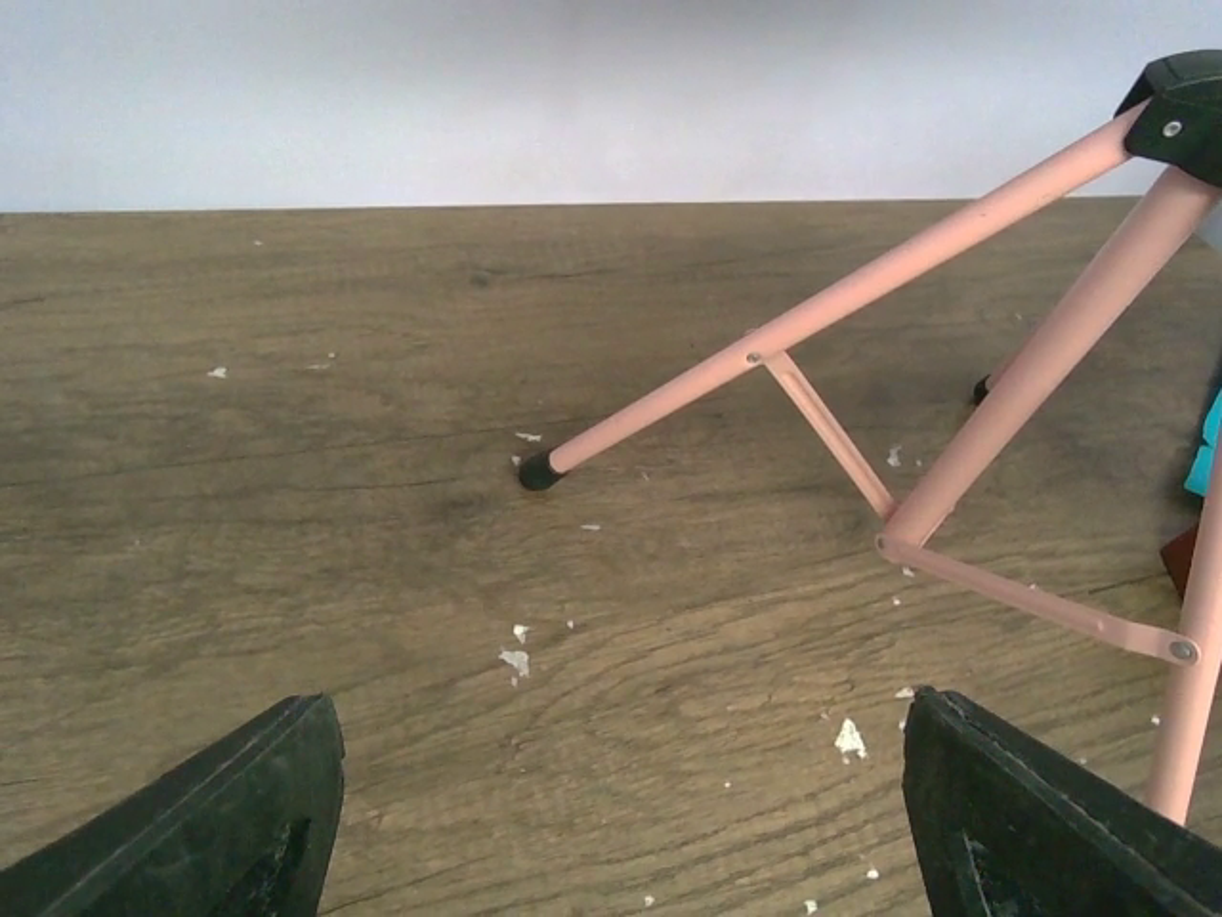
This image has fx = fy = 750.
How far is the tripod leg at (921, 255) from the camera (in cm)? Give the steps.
Actual size ≈ 27.7 cm
Edge pixels: (552, 471), (1124, 137)
Size in the image = √((1124 − 552)² + (471 − 137)²) = 662 px
Distance from the camera = focal length × actual size ÷ size in the image = 750 × 27.7 ÷ 662 = 31.4 cm
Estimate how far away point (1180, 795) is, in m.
0.28
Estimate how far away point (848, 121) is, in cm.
61.6
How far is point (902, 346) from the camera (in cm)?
55.7
